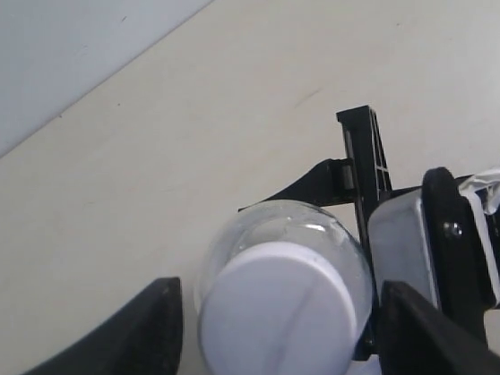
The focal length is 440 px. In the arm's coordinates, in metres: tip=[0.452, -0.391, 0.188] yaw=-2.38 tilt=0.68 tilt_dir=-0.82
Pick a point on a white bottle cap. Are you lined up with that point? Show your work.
White bottle cap: at (280, 328)
Going straight down, the gripper lands at: (286, 312)
Gap right in the image ≈ -0.001 m
Gap up in the image ≈ -0.004 m
Image right, in the arm's axes = (cos(yaw), sin(yaw)) = (cos(-2.38), sin(-2.38)) = (-0.724, -0.690)
Image up, in the arm's axes = (-sin(yaw), cos(yaw)) = (0.690, -0.724)
Move = gap right × image right + gap up × image up = -0.001 × (-0.724, -0.690) + (-0.004) × (0.690, -0.724) = (-0.002, 0.004) m
Target = tip + move = (0.452, -0.391) + (-0.002, 0.004) = (0.450, -0.387) m
Distance to move = √((-0.002)² + 0.004²) = 0.004 m
Lined up (within 0.02 m)? 0.004 < 0.02, so yes
